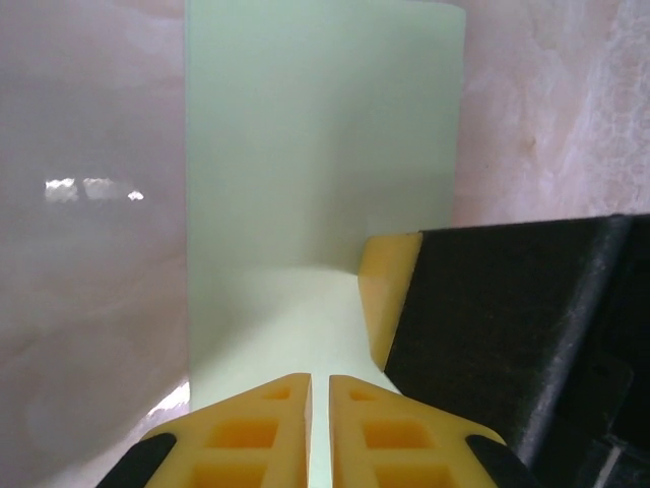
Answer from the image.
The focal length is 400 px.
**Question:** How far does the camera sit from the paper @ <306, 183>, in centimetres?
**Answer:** 11.1 centimetres

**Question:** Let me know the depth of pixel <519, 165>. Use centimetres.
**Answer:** 19.8 centimetres

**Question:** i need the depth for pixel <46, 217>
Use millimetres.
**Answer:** 73 millimetres

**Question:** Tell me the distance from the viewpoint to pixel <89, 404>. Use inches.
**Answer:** 3.3 inches

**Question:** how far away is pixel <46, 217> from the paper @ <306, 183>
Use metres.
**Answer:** 0.061 metres

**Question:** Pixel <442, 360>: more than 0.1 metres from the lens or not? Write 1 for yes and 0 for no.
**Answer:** 0

